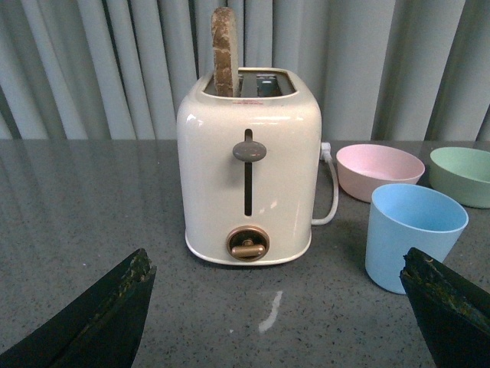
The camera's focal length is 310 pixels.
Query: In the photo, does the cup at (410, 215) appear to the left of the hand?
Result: nope
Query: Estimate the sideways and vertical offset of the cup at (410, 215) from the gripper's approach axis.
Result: right by 157 mm, then down by 105 mm
